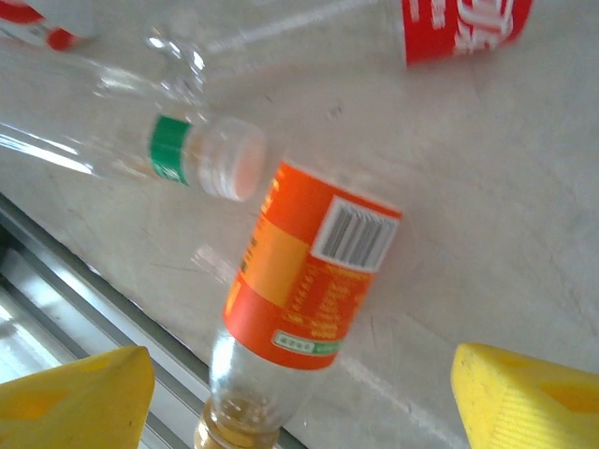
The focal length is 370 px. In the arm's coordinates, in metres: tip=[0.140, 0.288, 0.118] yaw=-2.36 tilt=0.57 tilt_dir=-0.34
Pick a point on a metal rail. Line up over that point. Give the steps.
Metal rail: at (56, 280)
Spot straight below the gripper: (338, 319)
Error right in the picture ≈ -0.206 m
Error up in the picture ≈ 0.007 m
Picture right, in the arm's axes = (cos(yaw), sin(yaw)) = (cos(-2.36), sin(-2.36)) = (-0.710, -0.704)
Picture up, in the arm's axes = (-sin(yaw), cos(yaw)) = (0.704, -0.710)
Move = error right × picture right + error up × picture up = -0.206 × (-0.710, -0.704) + 0.007 × (0.704, -0.710) = (0.151, 0.140) m
Target = tip + move = (0.140, 0.288) + (0.151, 0.140) = (0.291, 0.428) m
Distance to move = √(0.151² + 0.140²) = 0.206 m
Lined up before moving (within 0.02 m)? 0.206 ≥ 0.02, so no
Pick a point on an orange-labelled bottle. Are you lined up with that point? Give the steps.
Orange-labelled bottle: at (308, 270)
Spot straight below the gripper: (338, 319)
Error right in the picture ≈ -0.009 m
Error up in the picture ≈ 0.020 m
Picture right, in the arm's axes = (cos(yaw), sin(yaw)) = (cos(-2.36), sin(-2.36)) = (-0.710, -0.704)
Picture up, in the arm's axes = (-sin(yaw), cos(yaw)) = (0.704, -0.710)
Move = error right × picture right + error up × picture up = -0.009 × (-0.710, -0.704) + 0.020 × (0.704, -0.710) = (0.020, -0.008) m
Target = tip + move = (0.140, 0.288) + (0.020, -0.008) = (0.160, 0.280) m
Distance to move = √(0.020² + (-0.008)²) = 0.022 m
Lined up (within 0.02 m)? 0.022 ≥ 0.02, so no
